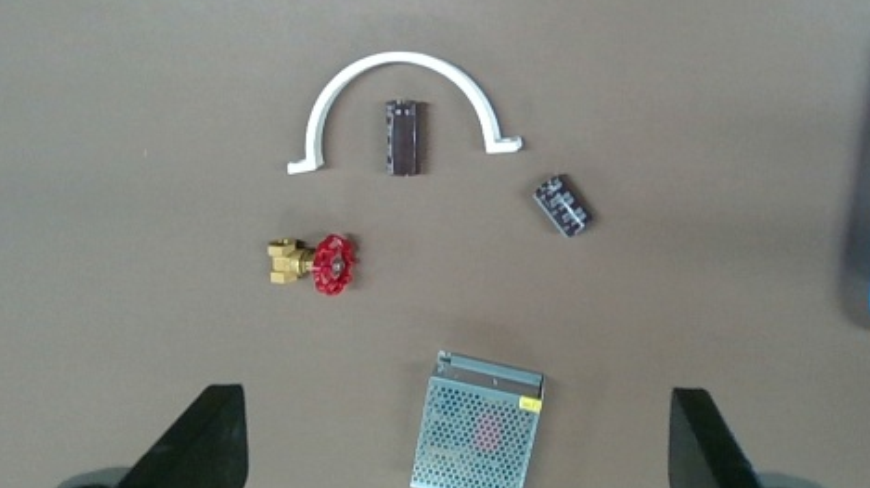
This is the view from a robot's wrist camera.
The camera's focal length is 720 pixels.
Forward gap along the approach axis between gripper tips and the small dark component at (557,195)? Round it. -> 43cm.
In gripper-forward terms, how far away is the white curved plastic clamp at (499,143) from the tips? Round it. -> 43cm.
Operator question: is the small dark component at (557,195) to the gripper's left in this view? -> No.
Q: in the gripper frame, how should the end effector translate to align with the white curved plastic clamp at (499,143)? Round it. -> Right by 1cm; up by 3cm.
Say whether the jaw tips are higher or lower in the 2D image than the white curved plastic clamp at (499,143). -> Lower.
